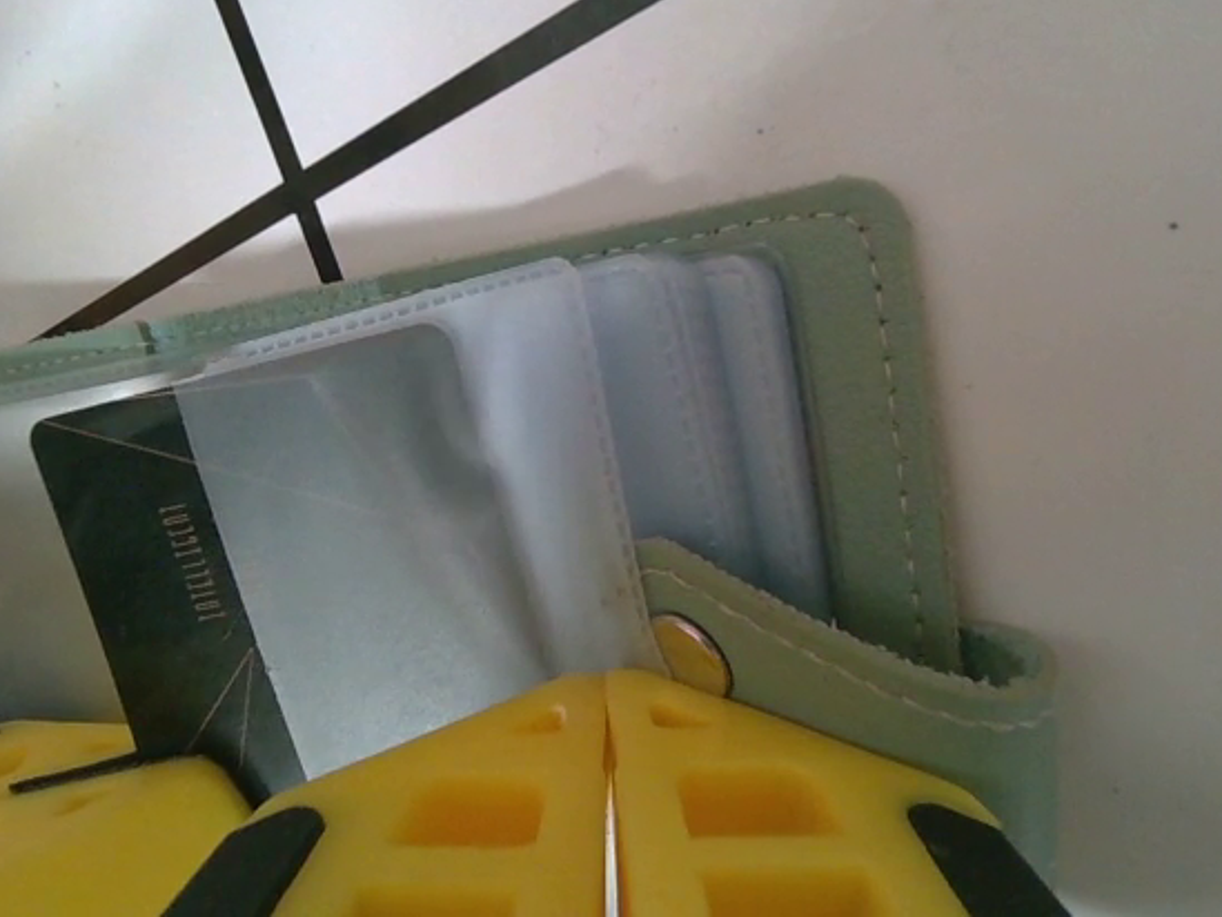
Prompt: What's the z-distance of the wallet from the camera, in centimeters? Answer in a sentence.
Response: In this image, the depth of the wallet is roughly 7.4 cm.

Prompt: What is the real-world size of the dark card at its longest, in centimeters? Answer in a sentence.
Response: In the real world, the longest dimension of the dark card is about 4.8 cm.

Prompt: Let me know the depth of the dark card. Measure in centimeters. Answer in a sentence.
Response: The z-distance from the camera to the dark card is 10.5 cm.

